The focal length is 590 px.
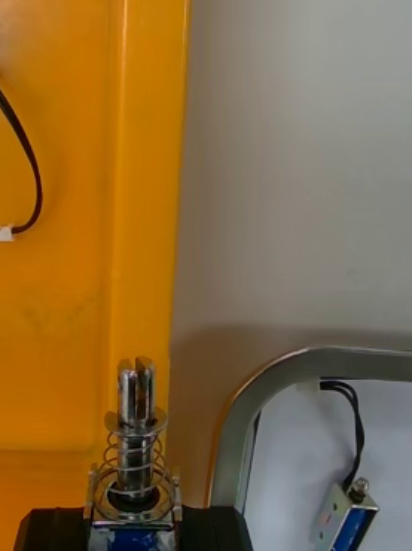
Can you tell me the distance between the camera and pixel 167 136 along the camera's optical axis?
0.140 meters

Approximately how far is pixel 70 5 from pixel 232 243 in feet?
0.331

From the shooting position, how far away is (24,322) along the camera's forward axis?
21.8 cm

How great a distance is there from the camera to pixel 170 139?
0.141m

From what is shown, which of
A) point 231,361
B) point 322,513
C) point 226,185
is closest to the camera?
point 226,185

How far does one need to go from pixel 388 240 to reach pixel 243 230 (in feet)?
0.183

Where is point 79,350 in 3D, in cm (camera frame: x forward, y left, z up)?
(22.5, 4.9, -2.9)

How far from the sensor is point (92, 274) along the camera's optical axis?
0.216 m

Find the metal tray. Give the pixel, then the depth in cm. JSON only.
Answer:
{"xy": [241, 426], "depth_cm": 21.1}

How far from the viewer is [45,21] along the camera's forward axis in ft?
0.610

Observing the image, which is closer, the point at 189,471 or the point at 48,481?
the point at 48,481

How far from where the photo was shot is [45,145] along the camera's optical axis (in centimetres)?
19.8

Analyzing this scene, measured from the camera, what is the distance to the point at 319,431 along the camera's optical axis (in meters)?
0.249

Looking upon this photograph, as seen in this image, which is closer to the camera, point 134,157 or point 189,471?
point 134,157

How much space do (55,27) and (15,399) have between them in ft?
0.461

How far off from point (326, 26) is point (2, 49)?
0.111m

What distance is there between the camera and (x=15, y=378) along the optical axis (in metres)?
0.225

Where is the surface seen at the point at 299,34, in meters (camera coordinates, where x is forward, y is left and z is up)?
(0.202, -0.032, 0.083)
